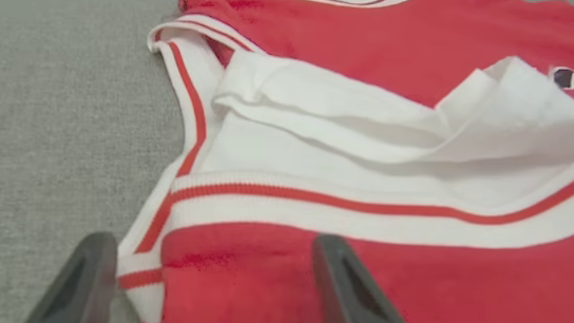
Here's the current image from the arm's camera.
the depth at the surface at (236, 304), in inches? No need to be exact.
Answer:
4 inches
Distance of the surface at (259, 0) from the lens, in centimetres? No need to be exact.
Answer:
28 centimetres
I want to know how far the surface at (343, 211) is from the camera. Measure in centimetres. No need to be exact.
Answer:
14 centimetres
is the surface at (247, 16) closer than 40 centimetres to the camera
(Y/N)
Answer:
Y
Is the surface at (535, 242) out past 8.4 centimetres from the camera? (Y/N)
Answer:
Y
